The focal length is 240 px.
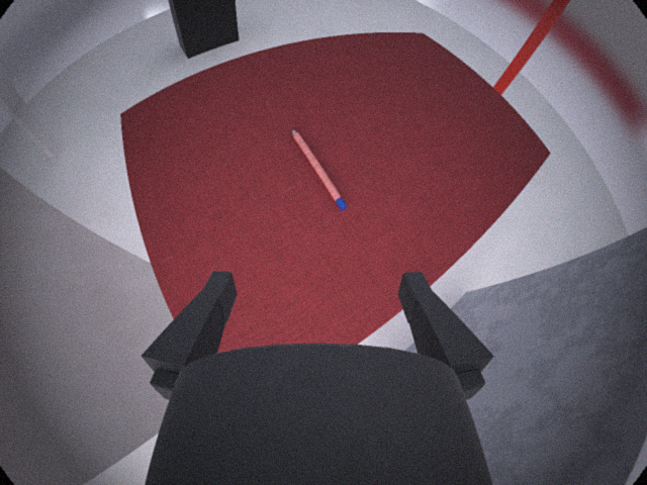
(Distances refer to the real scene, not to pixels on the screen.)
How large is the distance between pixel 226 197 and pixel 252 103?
6.64 inches

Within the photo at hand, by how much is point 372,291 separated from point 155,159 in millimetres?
336

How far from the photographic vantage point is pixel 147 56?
144.7cm

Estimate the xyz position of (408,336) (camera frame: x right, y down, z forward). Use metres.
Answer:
(0.364, 0.403, 0.946)

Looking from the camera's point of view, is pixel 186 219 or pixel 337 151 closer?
pixel 186 219

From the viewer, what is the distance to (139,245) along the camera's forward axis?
3.053ft

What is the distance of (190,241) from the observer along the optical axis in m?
0.245

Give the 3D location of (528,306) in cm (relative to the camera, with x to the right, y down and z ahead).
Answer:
(58.8, 18.4, 51.2)

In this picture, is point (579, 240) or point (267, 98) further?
point (579, 240)

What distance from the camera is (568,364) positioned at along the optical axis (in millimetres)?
237

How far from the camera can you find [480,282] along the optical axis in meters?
1.065

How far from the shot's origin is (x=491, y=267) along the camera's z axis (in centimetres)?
110.1

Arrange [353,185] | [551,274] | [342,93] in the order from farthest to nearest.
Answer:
[551,274]
[342,93]
[353,185]

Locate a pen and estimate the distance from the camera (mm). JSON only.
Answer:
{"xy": [319, 171], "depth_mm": 282}

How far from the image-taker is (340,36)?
42.9 cm

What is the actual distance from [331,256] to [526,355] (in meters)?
0.503

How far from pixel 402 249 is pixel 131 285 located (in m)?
0.750

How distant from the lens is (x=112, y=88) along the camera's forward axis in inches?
50.21
